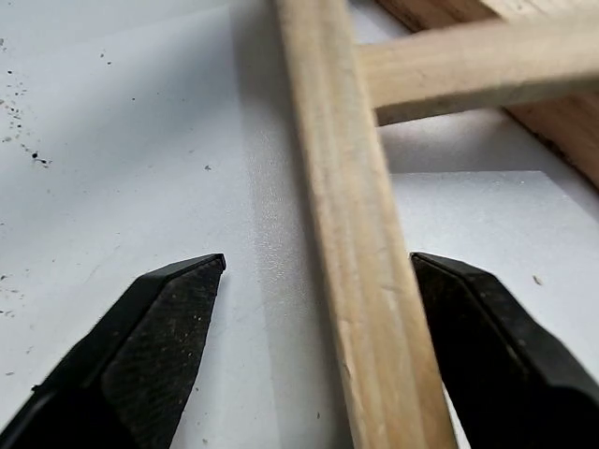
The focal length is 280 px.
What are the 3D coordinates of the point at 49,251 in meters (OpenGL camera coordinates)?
(-0.100, -0.003, -0.110)

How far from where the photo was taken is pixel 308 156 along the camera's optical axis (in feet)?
0.262

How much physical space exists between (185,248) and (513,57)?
13.6cm

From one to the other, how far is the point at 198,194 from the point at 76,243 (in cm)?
5.0

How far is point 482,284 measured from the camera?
65 mm

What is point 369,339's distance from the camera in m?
0.067

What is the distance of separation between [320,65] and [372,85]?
0.061ft

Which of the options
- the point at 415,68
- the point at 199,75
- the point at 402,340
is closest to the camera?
the point at 402,340

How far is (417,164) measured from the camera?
0.123 metres

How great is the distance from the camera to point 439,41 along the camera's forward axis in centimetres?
9.3

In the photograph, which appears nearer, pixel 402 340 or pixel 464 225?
pixel 402 340

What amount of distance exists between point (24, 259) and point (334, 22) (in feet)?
0.464

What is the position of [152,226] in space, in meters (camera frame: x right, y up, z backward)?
(-0.062, 0.006, -0.114)

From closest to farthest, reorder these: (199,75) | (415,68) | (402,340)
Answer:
(402,340), (415,68), (199,75)

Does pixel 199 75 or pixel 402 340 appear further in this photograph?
pixel 199 75

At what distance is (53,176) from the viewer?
12.1 centimetres

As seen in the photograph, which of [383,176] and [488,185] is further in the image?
[488,185]

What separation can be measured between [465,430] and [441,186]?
89mm

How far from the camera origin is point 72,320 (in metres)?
0.102

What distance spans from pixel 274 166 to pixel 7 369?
0.122 meters

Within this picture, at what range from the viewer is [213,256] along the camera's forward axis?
0.292 feet

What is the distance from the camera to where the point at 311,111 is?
3.26 inches

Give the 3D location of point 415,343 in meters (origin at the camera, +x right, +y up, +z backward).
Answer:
(0.025, -0.024, -0.066)
